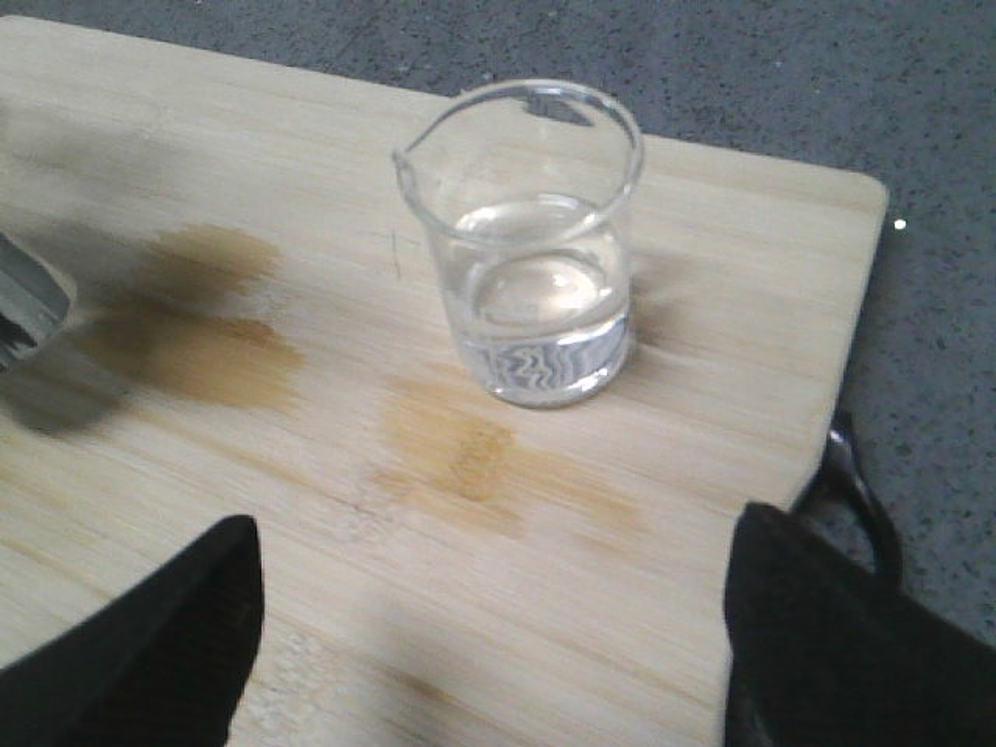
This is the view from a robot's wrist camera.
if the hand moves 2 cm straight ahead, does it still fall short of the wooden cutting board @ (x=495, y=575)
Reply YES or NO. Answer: YES
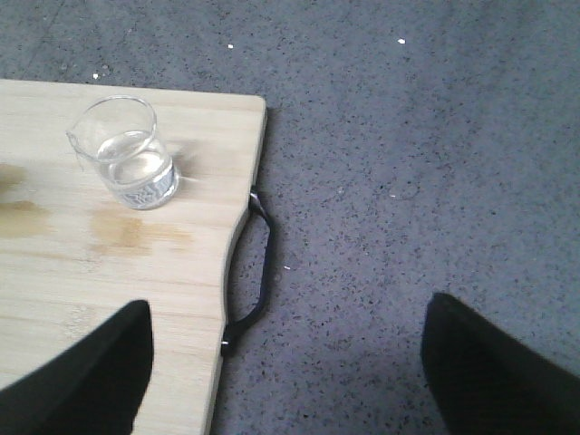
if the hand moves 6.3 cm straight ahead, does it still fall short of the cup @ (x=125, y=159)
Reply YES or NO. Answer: YES
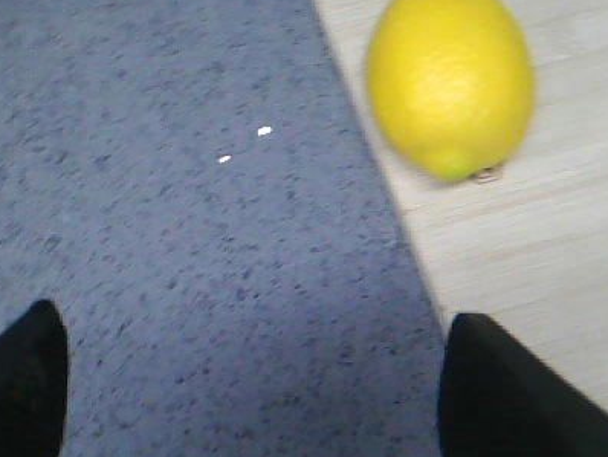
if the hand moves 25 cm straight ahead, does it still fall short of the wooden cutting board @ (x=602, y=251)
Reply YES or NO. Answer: NO
